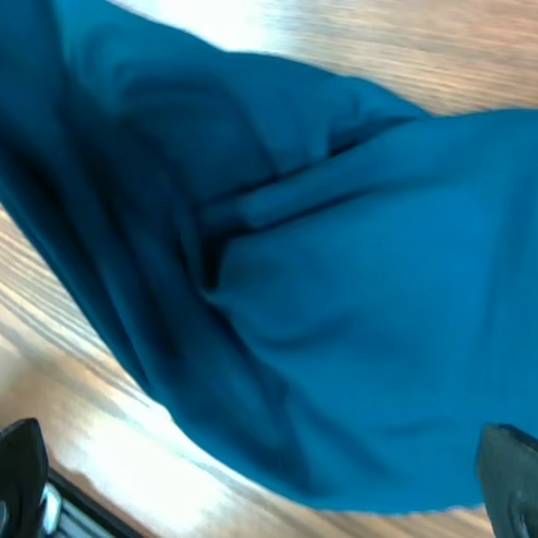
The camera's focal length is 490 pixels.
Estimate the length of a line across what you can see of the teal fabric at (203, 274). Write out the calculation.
True span ≈ 25.1 cm
Edge pixels: (176, 422), (246, 54)
Apparent span = √((246 - 176)² + (422 - 54)²) = 375 px
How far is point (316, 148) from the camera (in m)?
0.296
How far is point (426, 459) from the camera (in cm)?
27.1
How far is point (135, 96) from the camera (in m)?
0.344
